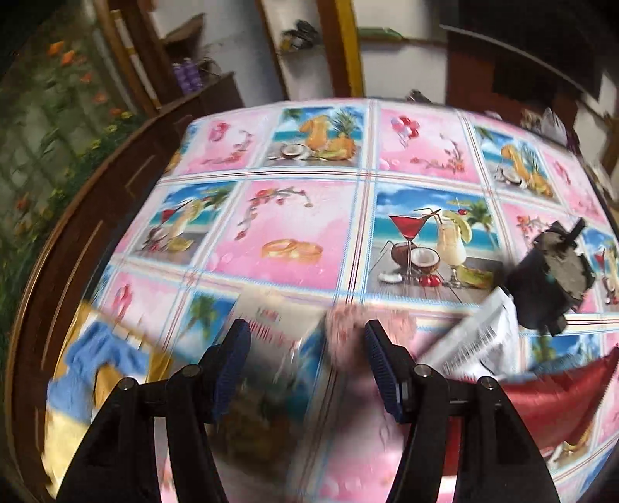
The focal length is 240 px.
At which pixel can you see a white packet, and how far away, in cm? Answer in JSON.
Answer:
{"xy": [480, 344], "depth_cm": 10.0}

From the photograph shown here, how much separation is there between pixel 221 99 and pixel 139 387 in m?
1.482

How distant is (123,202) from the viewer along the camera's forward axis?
2.565ft

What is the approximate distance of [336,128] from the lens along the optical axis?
10.98 inches

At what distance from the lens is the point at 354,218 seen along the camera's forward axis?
0.208 metres

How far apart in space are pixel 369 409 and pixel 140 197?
1.415 ft

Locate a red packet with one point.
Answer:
[549,406]

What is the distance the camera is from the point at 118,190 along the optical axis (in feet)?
2.450

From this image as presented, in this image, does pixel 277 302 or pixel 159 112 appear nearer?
pixel 277 302

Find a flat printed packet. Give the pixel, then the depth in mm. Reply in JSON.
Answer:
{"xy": [267, 348], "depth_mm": 149}

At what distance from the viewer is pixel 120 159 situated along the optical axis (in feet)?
2.337

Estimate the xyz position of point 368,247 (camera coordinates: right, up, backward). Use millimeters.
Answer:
(50, 13, -189)

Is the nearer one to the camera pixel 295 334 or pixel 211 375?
pixel 211 375

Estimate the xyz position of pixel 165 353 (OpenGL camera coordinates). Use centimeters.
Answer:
(-9.8, -6.2, -13.5)

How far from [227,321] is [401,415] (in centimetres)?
14.5

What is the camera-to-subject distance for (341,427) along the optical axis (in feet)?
0.399

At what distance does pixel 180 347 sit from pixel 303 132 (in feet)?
0.954

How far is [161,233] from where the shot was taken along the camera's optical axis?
256 mm

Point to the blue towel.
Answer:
(101, 352)

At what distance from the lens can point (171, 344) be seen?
6.81 inches

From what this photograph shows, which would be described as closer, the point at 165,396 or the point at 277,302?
the point at 165,396
